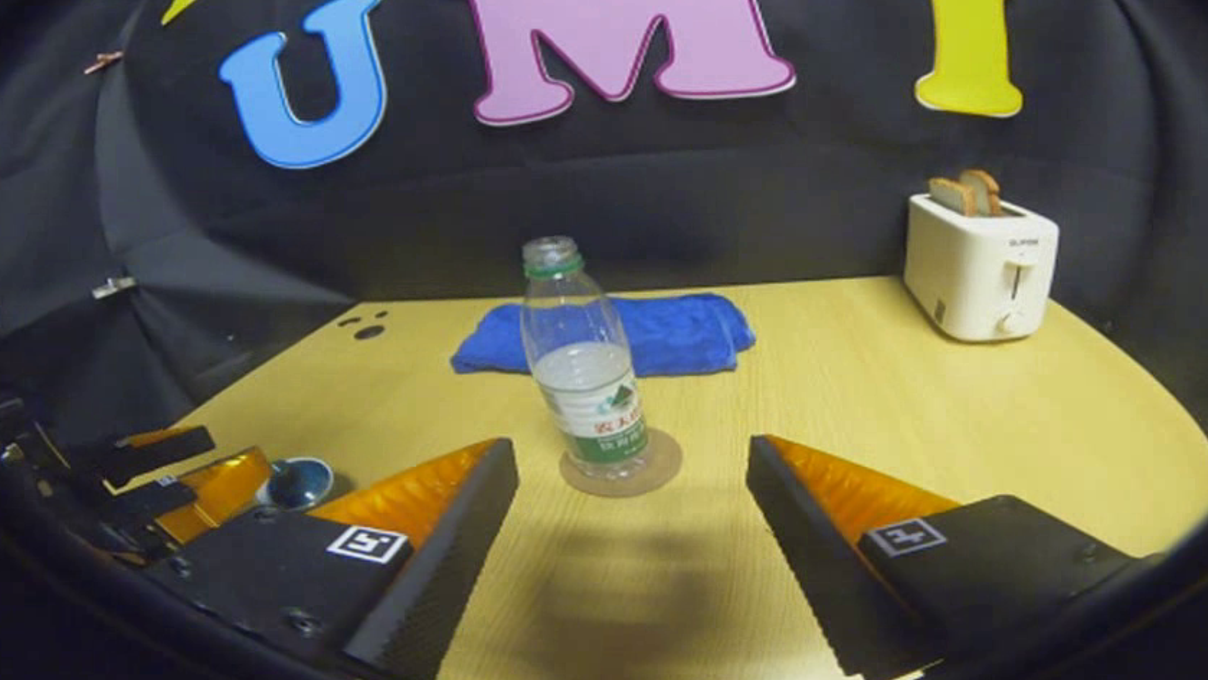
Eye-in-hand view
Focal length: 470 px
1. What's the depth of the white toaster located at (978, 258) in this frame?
I'd estimate 38.1 centimeters.
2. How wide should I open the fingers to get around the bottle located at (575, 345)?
My estimate is 6.2 centimeters.
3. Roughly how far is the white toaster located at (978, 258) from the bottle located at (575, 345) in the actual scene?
Just about 42.6 centimeters.
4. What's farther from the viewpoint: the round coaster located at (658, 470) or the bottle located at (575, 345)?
The round coaster is further away.
